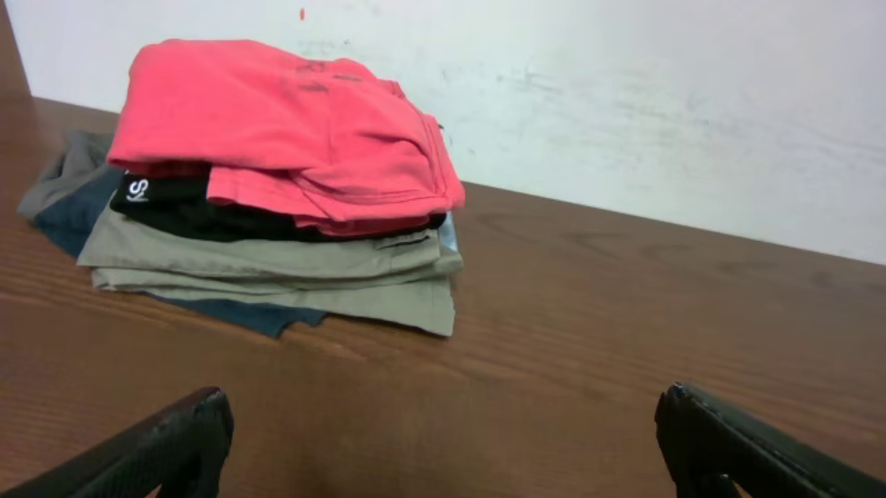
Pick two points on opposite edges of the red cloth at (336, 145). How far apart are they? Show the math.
Real size ≈ 23.0 cm
Opposite edges: (129, 87), (457, 180)
Size in the image = √((457 − 129)² + (180 − 87)²) = 341 px
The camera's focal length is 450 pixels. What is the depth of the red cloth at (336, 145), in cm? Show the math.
Depth = focal length × real size / size in the image = 450 × 23.0 / 341 = 30.4 cm
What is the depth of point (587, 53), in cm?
51.6
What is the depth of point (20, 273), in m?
0.322
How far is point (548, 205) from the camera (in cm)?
59.8
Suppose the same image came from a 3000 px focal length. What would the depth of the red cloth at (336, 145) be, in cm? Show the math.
Depth = focal length × real size / size in the image = 3000 × 23.0 / 341 = 202.3 cm
